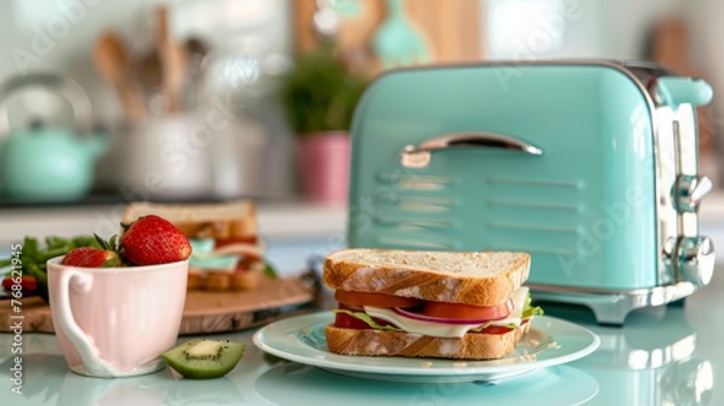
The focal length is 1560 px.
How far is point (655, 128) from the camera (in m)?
1.140
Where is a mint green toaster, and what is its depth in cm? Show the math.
Pixel: (539, 174)
Edges: (354, 139), (698, 203)
Size in the image = sqrt((698 - 354)^2 + (203 - 139)^2) = 350 px
Actual size: about 26.3 cm
Distance from the camera = focal length * actual size / size in the image = 1560 * 26.3 / 350 = 117.2 cm
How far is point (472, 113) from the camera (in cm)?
121.0
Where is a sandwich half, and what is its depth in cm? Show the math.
Pixel: (427, 303)
Edges: (335, 297), (540, 312)
Size in the image = sqrt((540 - 335)^2 + (312 - 297)^2) = 206 px
Actual size: about 12.7 cm
Distance from the camera = focal length * actual size / size in the image = 1560 * 12.7 / 206 = 96.2 cm
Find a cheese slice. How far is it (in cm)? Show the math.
Pixel: (448, 326)
Edges: (365, 312), (522, 313)
Size in the image = sqrt((522 - 365)^2 + (313 - 312)^2) = 157 px
Actual size: about 9.6 cm
Distance from the camera = focal length * actual size / size in the image = 1560 * 9.6 / 157 = 95.4 cm
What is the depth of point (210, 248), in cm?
128.0
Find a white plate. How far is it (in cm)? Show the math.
Pixel: (520, 361)
Edges: (254, 341), (590, 353)
Size in the image = sqrt((590 - 254)^2 + (353 - 341)^2) = 336 px
Actual size: about 20.8 cm
Distance from the camera = focal length * actual size / size in the image = 1560 * 20.8 / 336 = 96.6 cm
